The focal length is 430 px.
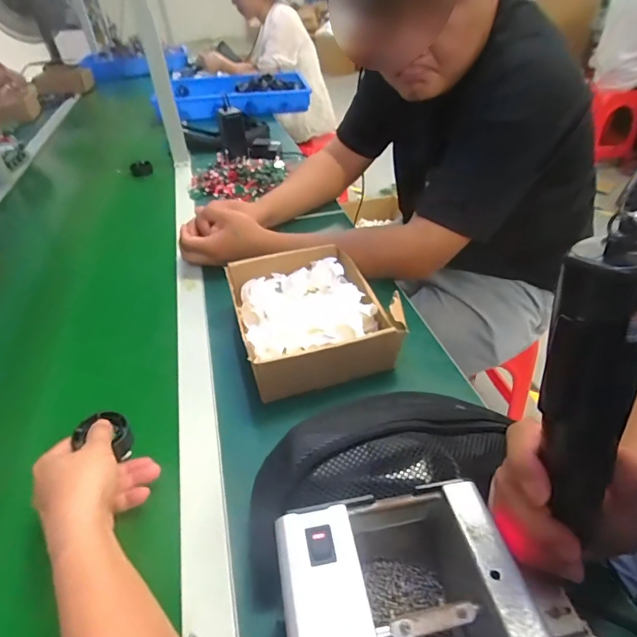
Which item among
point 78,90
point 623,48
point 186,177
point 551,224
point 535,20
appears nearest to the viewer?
point 535,20

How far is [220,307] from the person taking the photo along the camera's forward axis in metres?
0.632

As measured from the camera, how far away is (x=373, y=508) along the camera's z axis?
0.252m

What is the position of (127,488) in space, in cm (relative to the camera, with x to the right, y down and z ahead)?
(-18.0, 16.0, 40.1)

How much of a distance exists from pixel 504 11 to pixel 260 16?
55.46 inches

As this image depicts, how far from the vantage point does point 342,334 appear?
48.2 cm

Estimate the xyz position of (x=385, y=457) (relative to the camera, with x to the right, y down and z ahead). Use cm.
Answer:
(6.0, 12.5, 38.2)

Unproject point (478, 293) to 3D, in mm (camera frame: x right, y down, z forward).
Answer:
(310, -49, 824)

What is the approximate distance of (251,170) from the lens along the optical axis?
0.943 metres

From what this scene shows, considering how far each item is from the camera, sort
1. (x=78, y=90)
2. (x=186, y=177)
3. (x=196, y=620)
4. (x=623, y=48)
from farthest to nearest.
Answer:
(x=623, y=48)
(x=78, y=90)
(x=186, y=177)
(x=196, y=620)

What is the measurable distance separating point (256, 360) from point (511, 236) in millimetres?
587

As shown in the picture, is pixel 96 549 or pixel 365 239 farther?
pixel 365 239

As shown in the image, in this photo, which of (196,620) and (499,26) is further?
(499,26)

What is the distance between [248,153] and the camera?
1.078m

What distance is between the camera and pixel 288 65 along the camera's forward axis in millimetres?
1685

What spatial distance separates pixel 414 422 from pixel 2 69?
2093 millimetres

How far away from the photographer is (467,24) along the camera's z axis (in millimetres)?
536

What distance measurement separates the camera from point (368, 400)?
1.528 ft

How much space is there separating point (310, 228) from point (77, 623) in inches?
26.86

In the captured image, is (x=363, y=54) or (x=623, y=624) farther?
(x=363, y=54)

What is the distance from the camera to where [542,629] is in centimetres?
19.9

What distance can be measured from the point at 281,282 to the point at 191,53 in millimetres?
2056

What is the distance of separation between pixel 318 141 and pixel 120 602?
197.1 cm
